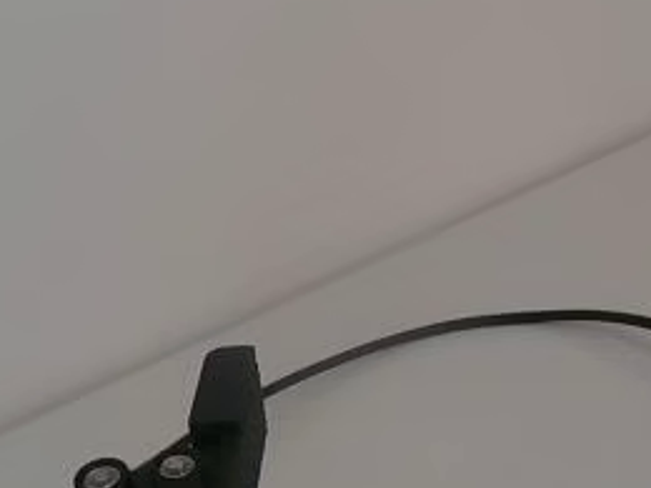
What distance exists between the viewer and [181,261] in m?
0.451

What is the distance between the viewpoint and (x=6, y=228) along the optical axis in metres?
0.407

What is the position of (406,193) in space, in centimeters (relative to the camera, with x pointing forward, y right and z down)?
(50.0, 4.2, -2.5)

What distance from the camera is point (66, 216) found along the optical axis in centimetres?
41.8

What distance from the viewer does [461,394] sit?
395 mm

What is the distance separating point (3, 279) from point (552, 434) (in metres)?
0.227

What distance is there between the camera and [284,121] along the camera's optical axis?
0.451 metres

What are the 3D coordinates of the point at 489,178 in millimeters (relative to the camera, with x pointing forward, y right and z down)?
(523, 88, -35)

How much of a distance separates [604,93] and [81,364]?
1.026 ft

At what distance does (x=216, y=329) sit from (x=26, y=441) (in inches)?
3.82

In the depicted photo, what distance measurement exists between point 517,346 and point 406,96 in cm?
13.9

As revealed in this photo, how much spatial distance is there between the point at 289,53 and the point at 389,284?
123mm

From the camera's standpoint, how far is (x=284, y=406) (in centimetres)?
41.9

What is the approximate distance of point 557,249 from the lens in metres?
0.478

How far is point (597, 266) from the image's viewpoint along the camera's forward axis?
0.456 m

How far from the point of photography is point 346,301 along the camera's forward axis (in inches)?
19.16

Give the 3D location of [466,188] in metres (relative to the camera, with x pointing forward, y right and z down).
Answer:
(0.518, 0.076, -0.029)
